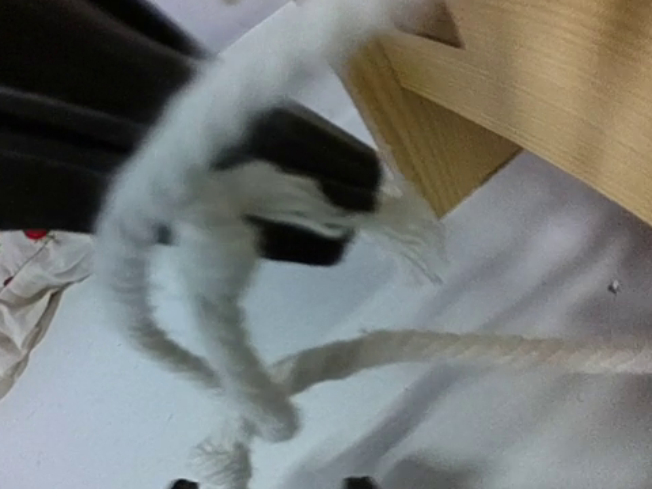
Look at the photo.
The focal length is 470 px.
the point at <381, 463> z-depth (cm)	10.9
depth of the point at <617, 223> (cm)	11.8
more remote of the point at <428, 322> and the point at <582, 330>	point at <428, 322>
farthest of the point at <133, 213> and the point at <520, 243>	point at <520, 243>
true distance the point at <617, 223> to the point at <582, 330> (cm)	3.6
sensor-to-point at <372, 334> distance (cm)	12.9
